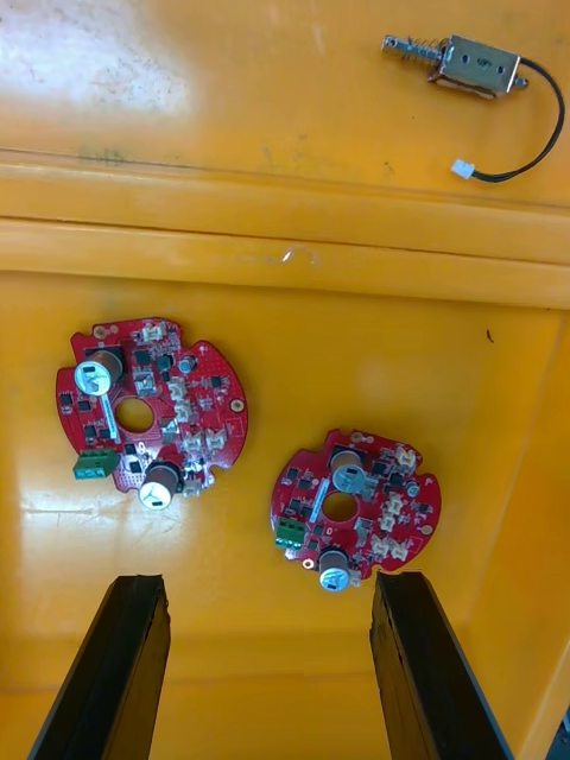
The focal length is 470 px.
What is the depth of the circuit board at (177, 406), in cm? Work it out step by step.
Physical span ~ 9.0 cm
Endpoints: (57, 406), (246, 406)
Apparent span = 246 - 57 = 189 px
Distance = focal length * physical span / apparent span = 470 * 9.0 / 189 = 22.4 cm
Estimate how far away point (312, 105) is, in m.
0.190
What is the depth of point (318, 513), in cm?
25.5
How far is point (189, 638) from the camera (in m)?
0.290
